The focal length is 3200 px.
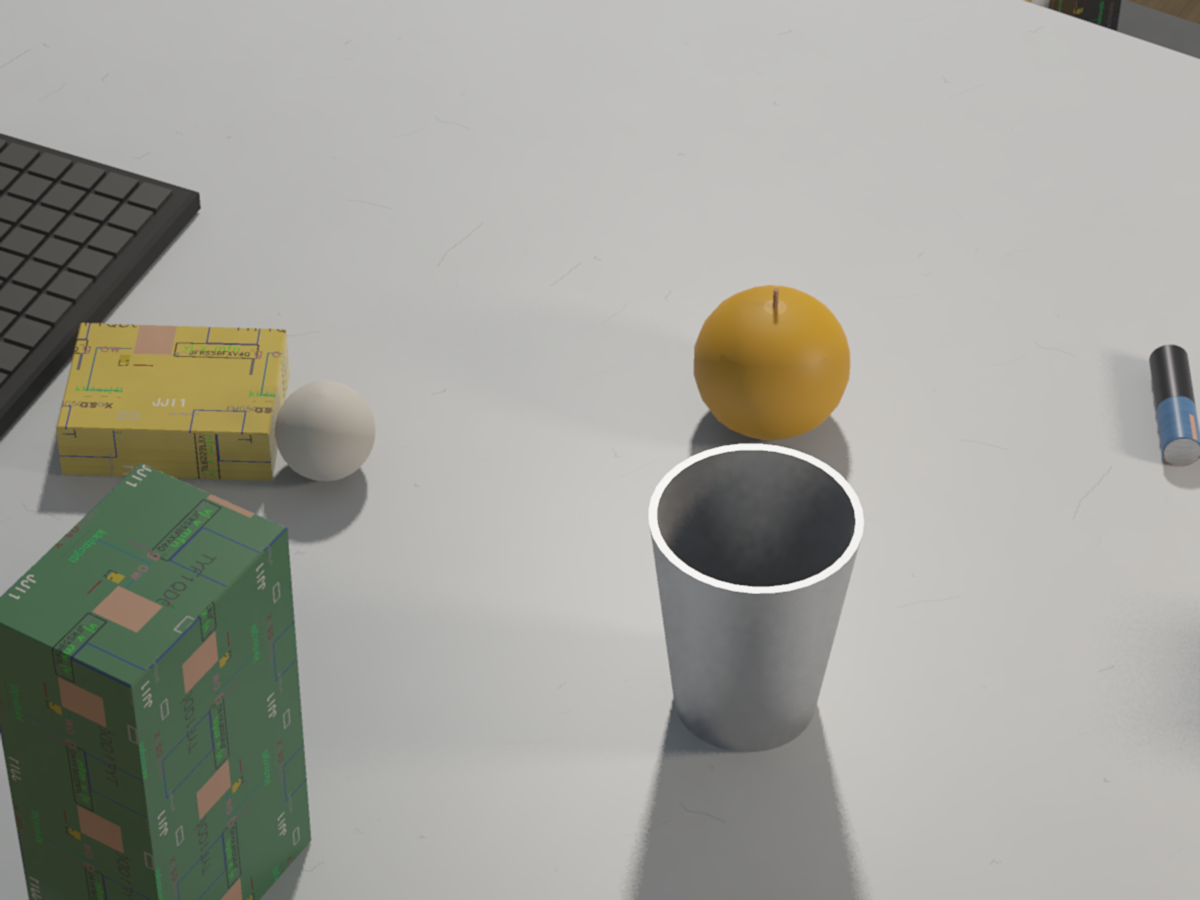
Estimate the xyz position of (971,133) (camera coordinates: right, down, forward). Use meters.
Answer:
(0.191, -0.163, 1.644)

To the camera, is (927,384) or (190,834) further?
(927,384)

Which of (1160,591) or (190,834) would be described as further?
(1160,591)

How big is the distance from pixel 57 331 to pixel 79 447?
87 millimetres

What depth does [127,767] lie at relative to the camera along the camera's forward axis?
114.4 cm

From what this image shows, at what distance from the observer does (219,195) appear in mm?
1599

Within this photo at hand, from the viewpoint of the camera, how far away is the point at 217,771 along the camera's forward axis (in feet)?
3.914

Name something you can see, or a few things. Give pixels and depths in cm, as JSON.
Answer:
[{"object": "ball", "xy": [325, 430], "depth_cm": 141.5}, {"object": "box", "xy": [173, 401], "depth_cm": 144.1}]

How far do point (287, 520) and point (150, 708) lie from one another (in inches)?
12.02

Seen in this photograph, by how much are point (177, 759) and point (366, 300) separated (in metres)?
0.424

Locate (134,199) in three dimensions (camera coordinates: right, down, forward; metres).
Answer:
(-0.229, -0.123, 1.569)

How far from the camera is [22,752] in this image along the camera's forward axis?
1178 millimetres

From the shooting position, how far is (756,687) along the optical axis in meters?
1.294

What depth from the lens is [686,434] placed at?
4.831 ft

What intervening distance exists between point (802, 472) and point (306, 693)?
0.758ft

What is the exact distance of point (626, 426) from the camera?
1.476 m

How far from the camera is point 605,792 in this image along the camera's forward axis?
4.302ft
